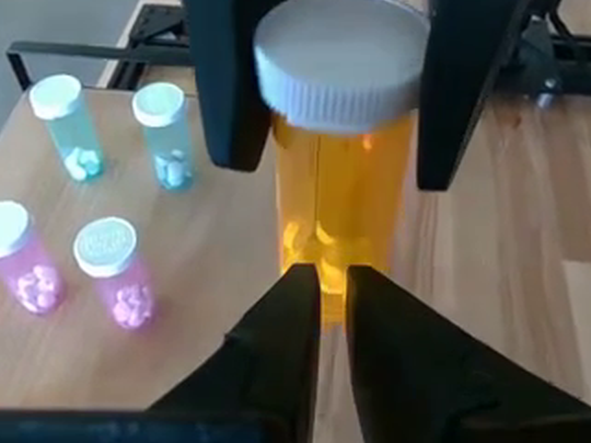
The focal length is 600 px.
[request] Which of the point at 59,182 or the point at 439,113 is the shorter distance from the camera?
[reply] the point at 439,113
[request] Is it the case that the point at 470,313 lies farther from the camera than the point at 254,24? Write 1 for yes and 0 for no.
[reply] 1
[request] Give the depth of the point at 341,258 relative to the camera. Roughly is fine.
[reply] 117 mm
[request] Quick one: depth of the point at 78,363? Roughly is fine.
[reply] 282 mm
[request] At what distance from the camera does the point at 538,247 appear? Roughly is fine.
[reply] 490 mm
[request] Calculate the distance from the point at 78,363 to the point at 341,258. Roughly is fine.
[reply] 208 mm
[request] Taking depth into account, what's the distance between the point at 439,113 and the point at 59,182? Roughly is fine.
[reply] 293 mm
